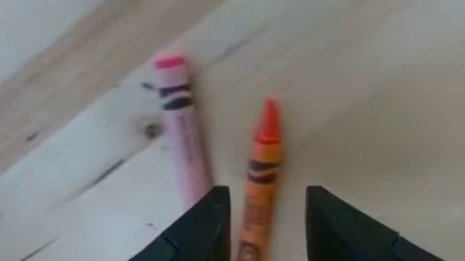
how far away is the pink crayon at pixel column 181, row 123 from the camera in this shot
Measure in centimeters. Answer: approximately 12 cm
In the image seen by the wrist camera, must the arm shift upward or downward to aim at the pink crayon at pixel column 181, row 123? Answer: up
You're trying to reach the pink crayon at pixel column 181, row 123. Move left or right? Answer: left
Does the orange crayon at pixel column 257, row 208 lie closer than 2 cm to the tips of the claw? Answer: yep
